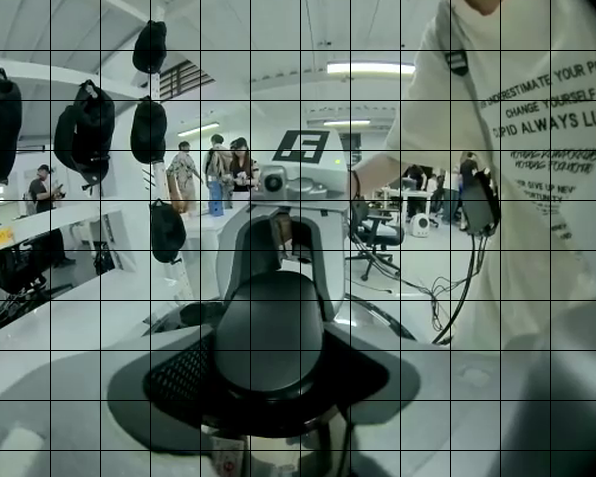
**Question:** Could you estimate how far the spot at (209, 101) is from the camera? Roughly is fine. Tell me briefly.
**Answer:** Depth: 2.9m.

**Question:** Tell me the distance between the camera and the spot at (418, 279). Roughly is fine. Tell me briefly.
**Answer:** Somewhere near 1.8m.

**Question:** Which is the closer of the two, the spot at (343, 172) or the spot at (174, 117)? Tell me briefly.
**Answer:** Going with the spot at (343, 172).

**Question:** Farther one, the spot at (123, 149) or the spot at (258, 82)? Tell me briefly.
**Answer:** The spot at (258, 82) sits farther back.

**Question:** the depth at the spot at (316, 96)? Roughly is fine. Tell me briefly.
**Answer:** I'd say 3.4m.

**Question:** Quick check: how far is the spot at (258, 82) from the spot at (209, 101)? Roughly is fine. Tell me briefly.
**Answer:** ~1.2m

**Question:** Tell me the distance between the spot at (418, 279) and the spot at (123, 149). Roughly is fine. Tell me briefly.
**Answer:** Roughly 2.7m in a straight line.

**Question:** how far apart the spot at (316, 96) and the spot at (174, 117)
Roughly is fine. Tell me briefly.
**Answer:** Straight line: 3.4m.

